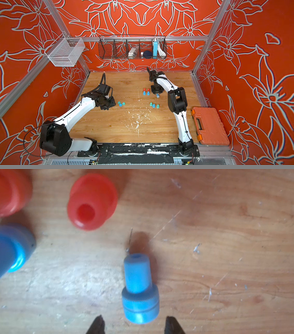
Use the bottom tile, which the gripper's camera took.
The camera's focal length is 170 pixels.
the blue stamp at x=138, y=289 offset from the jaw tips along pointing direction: 2.5 centimeters.
